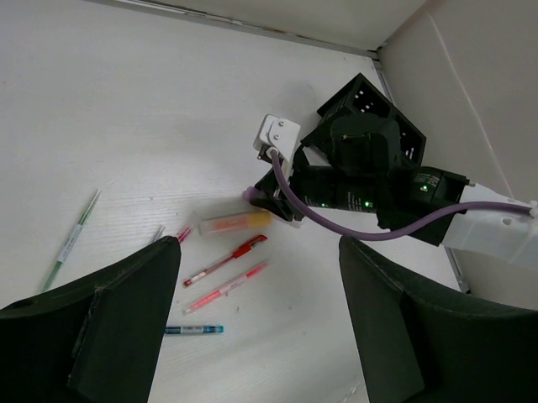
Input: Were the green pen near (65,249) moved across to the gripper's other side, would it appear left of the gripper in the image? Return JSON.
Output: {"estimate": "no"}
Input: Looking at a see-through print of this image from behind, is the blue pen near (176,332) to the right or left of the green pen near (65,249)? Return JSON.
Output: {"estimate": "left"}
